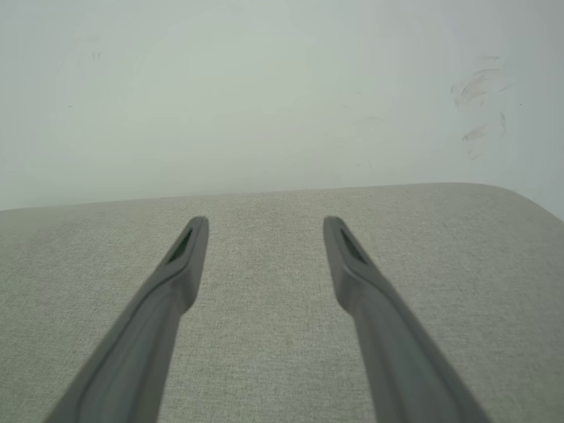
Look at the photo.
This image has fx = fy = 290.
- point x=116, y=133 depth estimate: 0.621 meters.
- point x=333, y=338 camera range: 0.235 meters.
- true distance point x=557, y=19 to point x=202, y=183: 0.752 meters.
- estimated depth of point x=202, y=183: 0.676 meters.
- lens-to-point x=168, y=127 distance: 0.613 meters.
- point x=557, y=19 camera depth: 0.499 meters.
